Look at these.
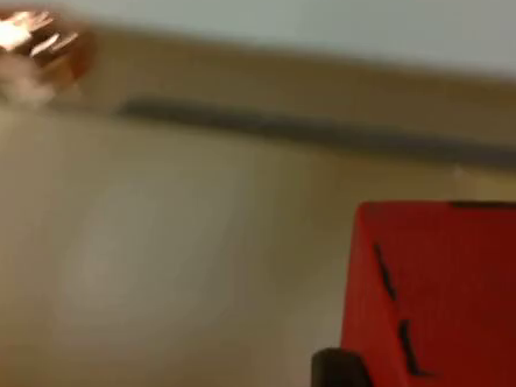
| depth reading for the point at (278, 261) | 38.7 cm |
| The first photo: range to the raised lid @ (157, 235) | 39.5 cm |
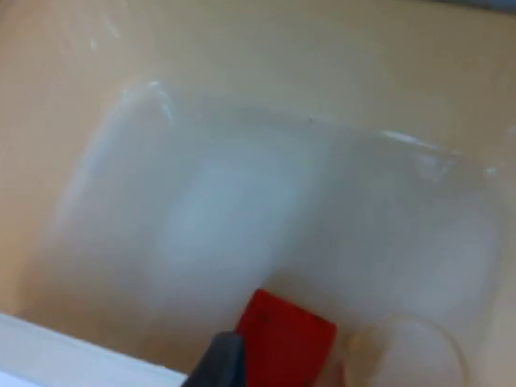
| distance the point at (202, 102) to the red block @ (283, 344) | 19.5 cm |
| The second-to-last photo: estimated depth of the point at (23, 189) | 41.0 cm |
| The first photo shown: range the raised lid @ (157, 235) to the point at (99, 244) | 3.3 cm |
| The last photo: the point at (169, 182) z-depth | 40.6 cm |
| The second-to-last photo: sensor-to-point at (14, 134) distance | 42.5 cm |
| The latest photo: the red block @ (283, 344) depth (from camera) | 33.6 cm |
